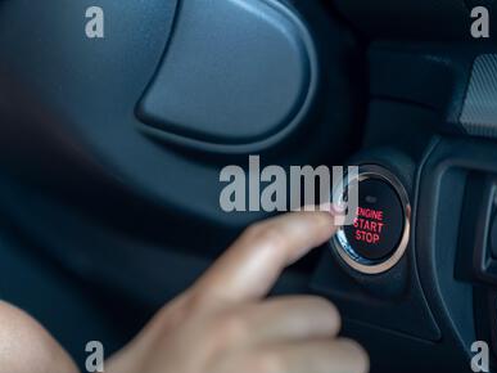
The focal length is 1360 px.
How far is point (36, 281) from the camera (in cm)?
55.7
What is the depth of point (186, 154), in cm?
50.3
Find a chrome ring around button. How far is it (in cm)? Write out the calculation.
Pixel: (340, 233)
Endpoints: (367, 273), (378, 165)
Size in the image = sqrt((378 - 367)^2 + (273 - 165)^2) = 109 px
Actual size ≈ 3.8 cm
Distance = focal length * actual size / size in the image = 1360 * 3.8 / 109 = 47.4 cm
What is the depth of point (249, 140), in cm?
49.1
